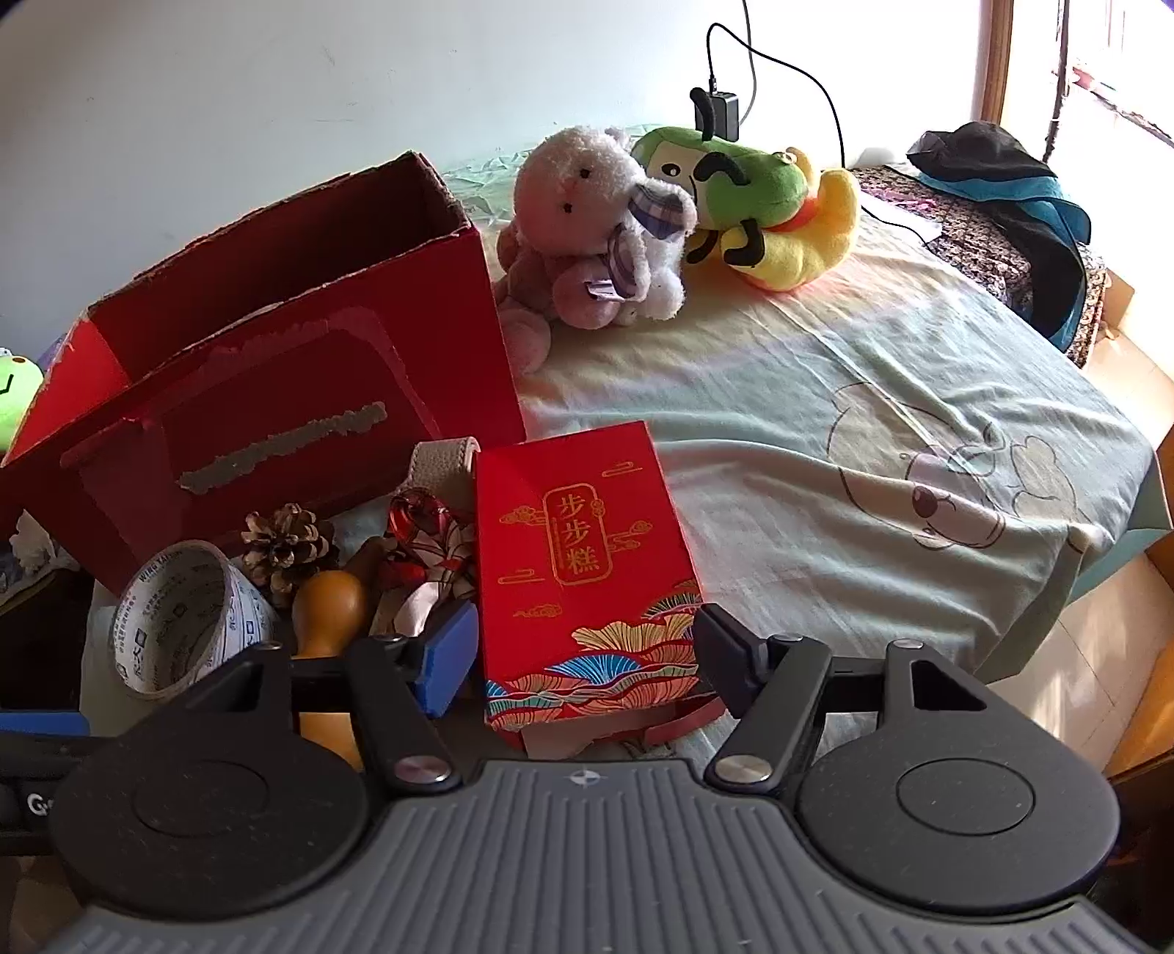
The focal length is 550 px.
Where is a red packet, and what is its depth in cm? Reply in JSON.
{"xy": [588, 581], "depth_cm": 19.8}
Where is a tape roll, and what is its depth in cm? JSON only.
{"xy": [189, 610], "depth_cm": 22.8}
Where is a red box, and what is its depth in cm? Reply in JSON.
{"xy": [287, 359], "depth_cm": 21.1}
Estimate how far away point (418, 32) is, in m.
0.516
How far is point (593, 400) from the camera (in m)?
0.326
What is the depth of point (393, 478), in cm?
28.6
